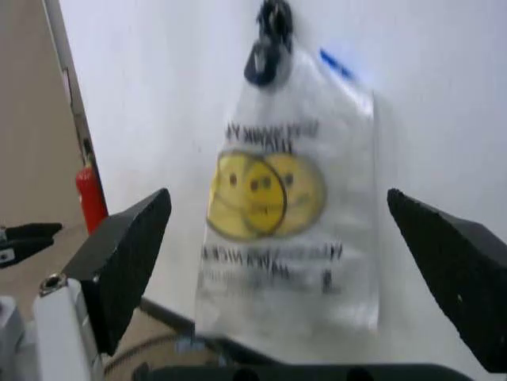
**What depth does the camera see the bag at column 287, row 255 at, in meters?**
0.449 meters

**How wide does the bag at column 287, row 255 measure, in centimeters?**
25.9 centimeters

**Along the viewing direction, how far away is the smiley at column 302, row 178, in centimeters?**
43.5 centimeters

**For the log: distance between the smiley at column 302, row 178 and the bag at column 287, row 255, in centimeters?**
10.5 centimeters

